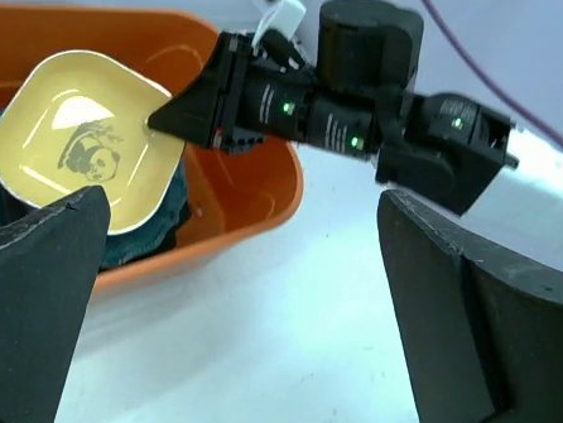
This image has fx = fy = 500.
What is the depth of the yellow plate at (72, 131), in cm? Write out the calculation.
True size ≈ 15.2 cm
Edges: (12, 102), (170, 181)
Size in pixels = sqrt((170 - 12)^2 + (181 - 102)^2) = 177 px
Depth = focal length * true size / size in pixels = 500 * 15.2 / 177 = 42.9 cm
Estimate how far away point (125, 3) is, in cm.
75.3
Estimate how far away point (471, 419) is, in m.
0.085
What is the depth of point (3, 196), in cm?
43.0
